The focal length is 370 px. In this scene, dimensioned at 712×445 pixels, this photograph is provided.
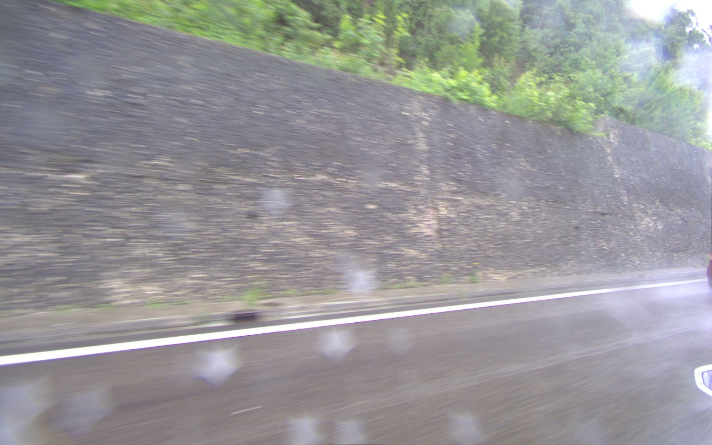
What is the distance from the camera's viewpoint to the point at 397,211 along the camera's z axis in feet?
28.7

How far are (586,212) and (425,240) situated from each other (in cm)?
738

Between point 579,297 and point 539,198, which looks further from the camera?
point 539,198

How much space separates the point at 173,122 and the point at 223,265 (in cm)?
274

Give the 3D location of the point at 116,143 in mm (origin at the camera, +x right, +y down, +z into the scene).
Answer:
(-4147, -1346, 6266)

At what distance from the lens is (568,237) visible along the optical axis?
11.9 meters

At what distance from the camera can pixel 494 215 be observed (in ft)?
34.1

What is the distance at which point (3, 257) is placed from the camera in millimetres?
5165

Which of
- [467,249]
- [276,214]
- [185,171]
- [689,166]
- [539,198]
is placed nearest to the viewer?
[185,171]

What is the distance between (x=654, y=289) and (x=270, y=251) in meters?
9.09

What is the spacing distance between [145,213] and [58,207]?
1.19 metres

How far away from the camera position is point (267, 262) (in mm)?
6901

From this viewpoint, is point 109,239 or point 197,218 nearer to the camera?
point 109,239

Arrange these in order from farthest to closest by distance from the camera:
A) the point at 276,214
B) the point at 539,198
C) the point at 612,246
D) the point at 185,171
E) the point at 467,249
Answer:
1. the point at 612,246
2. the point at 539,198
3. the point at 467,249
4. the point at 276,214
5. the point at 185,171

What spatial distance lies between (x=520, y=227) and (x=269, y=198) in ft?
24.3

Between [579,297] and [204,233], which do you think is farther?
[579,297]

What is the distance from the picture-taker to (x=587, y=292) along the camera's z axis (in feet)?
26.2

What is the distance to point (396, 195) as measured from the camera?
887 cm

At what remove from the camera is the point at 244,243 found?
690 cm

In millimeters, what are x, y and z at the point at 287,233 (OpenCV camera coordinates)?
(-1408, 159, 7282)

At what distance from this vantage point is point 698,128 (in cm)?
2379

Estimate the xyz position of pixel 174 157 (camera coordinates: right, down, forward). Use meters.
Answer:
(-3.36, -1.18, 6.64)

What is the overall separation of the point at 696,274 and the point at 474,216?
5.42 meters
